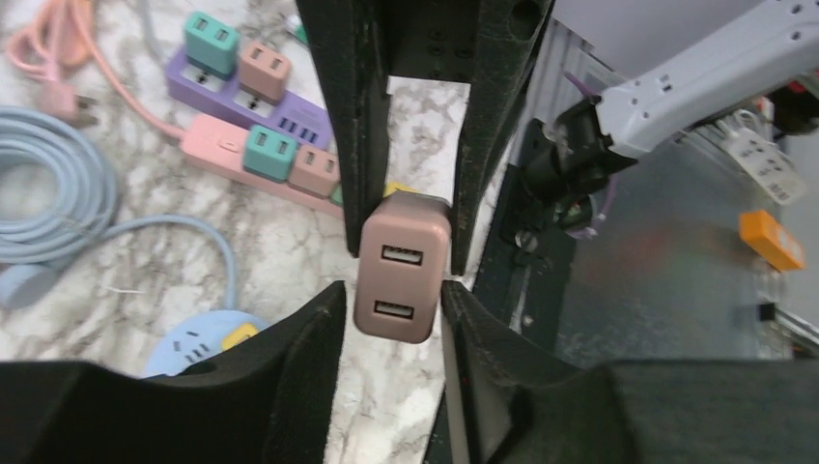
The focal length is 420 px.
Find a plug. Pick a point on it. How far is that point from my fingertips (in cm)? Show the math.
Where the fingertips would meet: pixel (392, 289), depth ≈ 14.9 cm
Plug: pixel (408, 229), depth ≈ 12.2 cm
Ahead = object depth - fingertip depth = 12.2 - 14.9 = -2.7 cm
Right of the fingertips ≈ 0.6 cm
Down from the fingertips ≈ -2.1 cm
Total distance = √(ahead² + right² + down²) = √((-2.7)² + 0.6² + (-2.1)²) = 3.5 cm
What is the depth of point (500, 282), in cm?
49.3
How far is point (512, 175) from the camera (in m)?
0.541
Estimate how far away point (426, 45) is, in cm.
15.3
